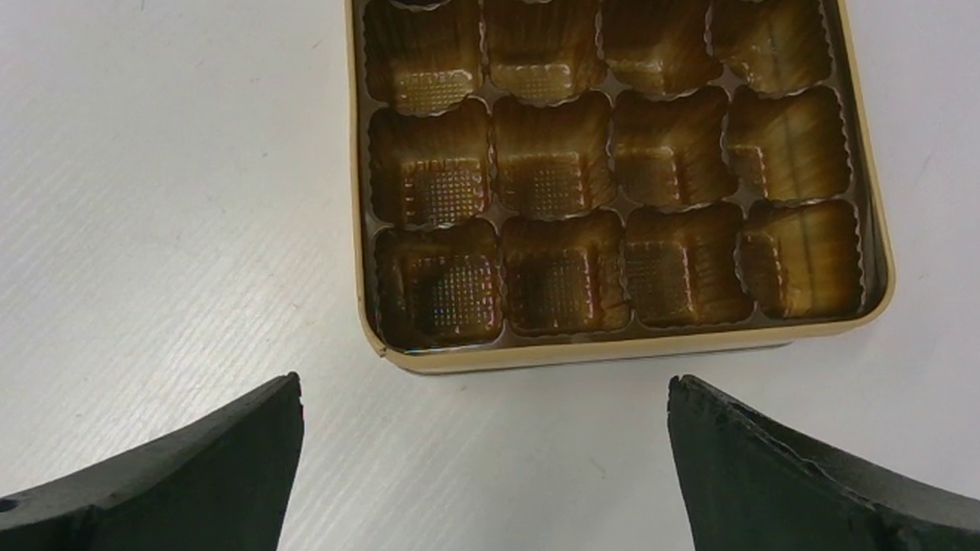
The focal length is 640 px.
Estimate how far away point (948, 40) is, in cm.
29.7
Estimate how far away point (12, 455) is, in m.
0.252
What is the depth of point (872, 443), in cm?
26.7
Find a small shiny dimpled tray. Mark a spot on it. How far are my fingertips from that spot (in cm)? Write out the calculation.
Where the fingertips would meet: pixel (482, 388), depth: about 15.0 cm
Small shiny dimpled tray: pixel (616, 201), depth: about 21.8 cm
Ahead = object depth - fingertip depth = 21.8 - 15.0 = 6.8 cm
Right of the fingertips: about 4.5 cm
Down from the fingertips: about -5.6 cm
Straight-line distance = sqrt(ahead^2 + right^2 + down^2) = sqrt(6.8^2 + 4.5^2 + (-5.6)^2) = 9.9 cm
